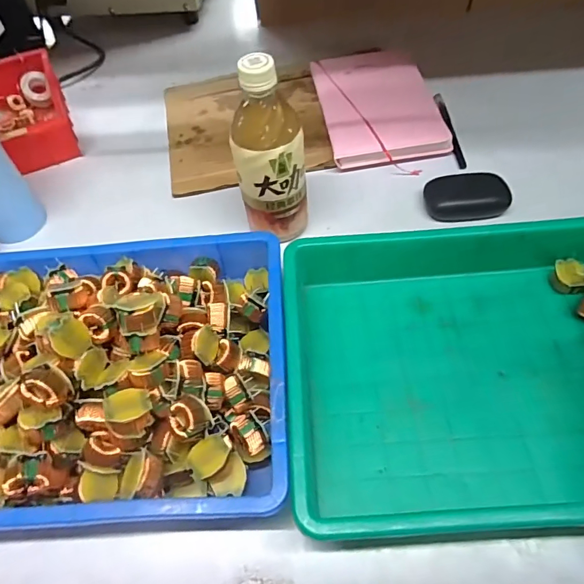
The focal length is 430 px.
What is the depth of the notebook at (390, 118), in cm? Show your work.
Edges: (325, 121), (433, 97)
Physical size across the line of sight ~ 14.7 cm
Size in the image = sqrt((433 - 325)**2 + (121 - 97)**2) = 111 px
Depth = focal length * physical size / size in the image = 430 * 14.7 / 111 = 56.9 cm
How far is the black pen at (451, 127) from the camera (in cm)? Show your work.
Edges: (436, 93), (464, 169)
Physical size across the line of sight ~ 10.5 cm
Size in the image = sqrt((464 - 436)**2 + (169 - 93)**2) = 81 px
Depth = focal length * physical size / size in the image = 430 * 10.5 / 81 = 55.7 cm
